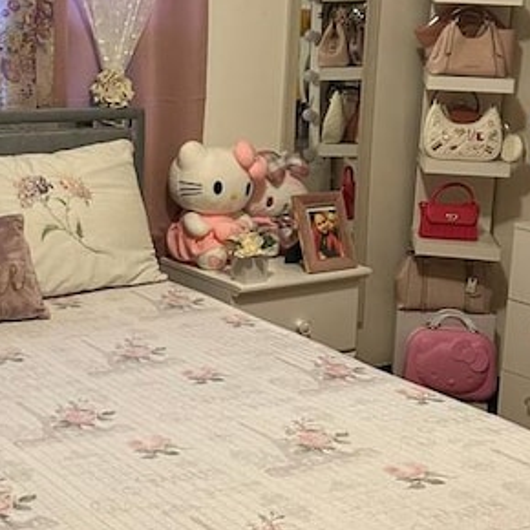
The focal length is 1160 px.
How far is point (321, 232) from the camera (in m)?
3.611
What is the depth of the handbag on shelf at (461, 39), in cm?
394.7
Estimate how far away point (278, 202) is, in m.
3.637
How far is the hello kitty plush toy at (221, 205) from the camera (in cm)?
352.1
